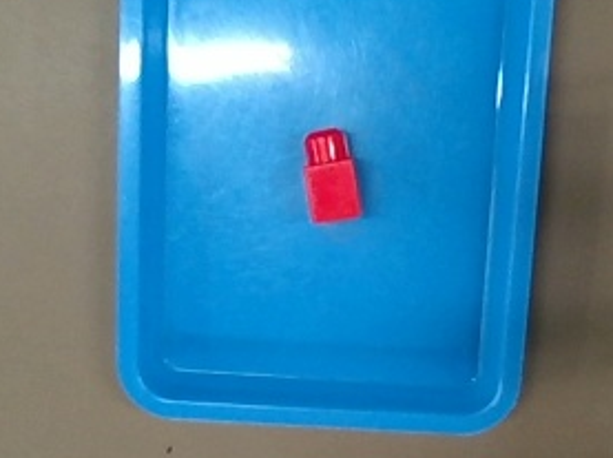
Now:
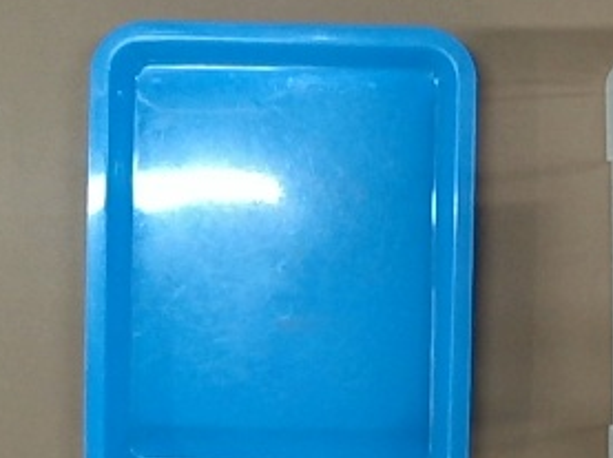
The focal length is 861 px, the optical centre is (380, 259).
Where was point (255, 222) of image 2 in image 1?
[301, 122]
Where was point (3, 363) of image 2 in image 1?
[28, 265]
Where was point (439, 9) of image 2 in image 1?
out of view
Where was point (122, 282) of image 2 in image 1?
[157, 182]
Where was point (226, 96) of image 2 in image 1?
out of view
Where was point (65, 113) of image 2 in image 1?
out of view
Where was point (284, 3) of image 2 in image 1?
out of view
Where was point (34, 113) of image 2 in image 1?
out of view
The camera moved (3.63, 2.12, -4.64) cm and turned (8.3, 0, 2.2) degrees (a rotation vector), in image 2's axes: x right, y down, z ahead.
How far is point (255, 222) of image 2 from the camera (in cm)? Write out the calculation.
Match in image 1: (301, 122)
Lens distortion: small
Without the rotation = (301, 122) rotated by (-8.3, 0, -2.2) degrees = (299, 251)
Disparity in x = 299 − 255 = 44 px
Pixels from centre = 299 − 380 = -81 px
Depth = (focal length × move right − pixels from centre × move ahead) ÷ disparity = (861 × 3.63 − (-81) × (-4.64)) ÷ 44 = (3125.43 − 375.84) ÷ 44 = 2749.59 ÷ 44 = 62.5 cm
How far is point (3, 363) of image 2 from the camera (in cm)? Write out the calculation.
Match in image 1: (28, 265)
Lens distortion: small
Without the rotation = (28, 265) rotated by (-8.3, 0, -2.2) degrees = (26, 404)
Disparity in y = 404 − 363 = 41 px
Pixels from centre = 404 − 259 = 145 px
Depth = (focal length × move down − pixels from centre × move ahead) ÷ disparity = (861 × 2.12 − 145 × (-4.64)) ÷ 41 = (1825.32 − (-672.8)) ÷ 41 = 2498.12 ÷ 41 = 60.9 cm
